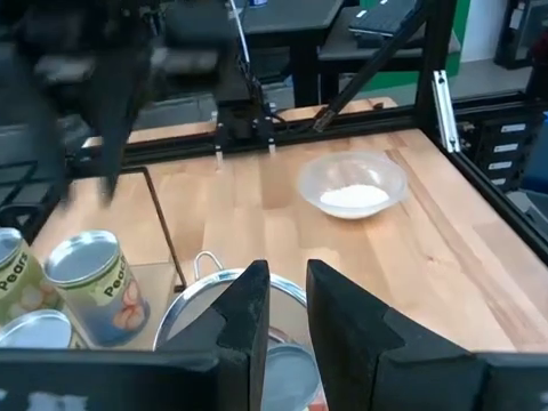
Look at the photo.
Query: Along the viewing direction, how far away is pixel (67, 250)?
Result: 33.8 cm
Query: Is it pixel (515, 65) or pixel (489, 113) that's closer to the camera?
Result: pixel (489, 113)
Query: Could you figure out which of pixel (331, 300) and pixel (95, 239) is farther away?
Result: pixel (95, 239)
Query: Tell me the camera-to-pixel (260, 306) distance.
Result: 7.5 cm
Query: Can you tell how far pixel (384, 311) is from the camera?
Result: 7.5 cm
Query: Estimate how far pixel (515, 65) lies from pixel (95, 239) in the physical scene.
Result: 392.1 cm
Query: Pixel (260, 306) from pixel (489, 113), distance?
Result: 84.8 cm
